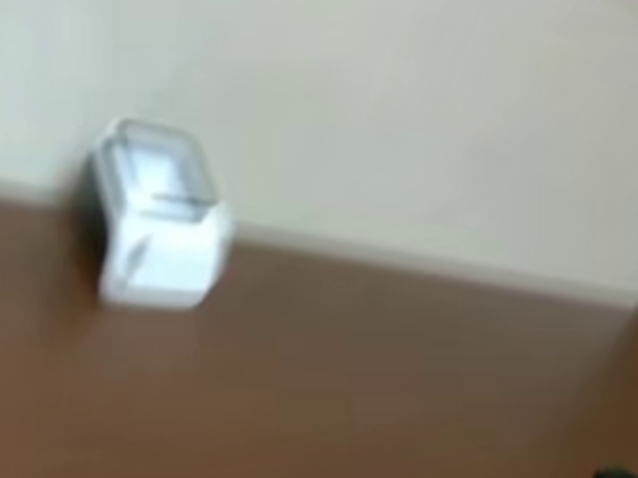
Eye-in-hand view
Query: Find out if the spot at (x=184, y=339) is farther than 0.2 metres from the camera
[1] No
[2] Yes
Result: [2]
